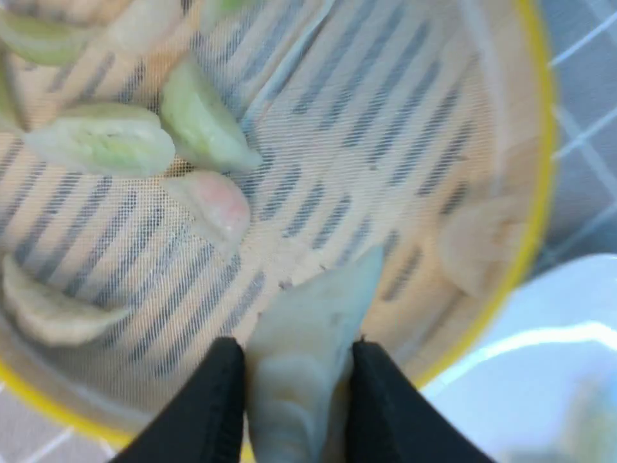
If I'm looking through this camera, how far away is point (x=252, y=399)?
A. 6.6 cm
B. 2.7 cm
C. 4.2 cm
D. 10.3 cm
D. 10.3 cm
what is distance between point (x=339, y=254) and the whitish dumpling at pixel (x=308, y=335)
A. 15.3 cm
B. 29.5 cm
A. 15.3 cm
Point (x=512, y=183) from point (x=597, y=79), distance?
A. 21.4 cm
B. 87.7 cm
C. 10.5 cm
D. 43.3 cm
C. 10.5 cm
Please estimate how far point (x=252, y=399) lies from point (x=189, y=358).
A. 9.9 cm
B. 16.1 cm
B. 16.1 cm
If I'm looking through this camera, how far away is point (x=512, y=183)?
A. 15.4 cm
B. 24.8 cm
B. 24.8 cm
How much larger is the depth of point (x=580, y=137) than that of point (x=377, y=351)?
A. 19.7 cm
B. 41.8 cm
A. 19.7 cm
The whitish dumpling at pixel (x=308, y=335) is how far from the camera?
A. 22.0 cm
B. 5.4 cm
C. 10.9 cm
C. 10.9 cm
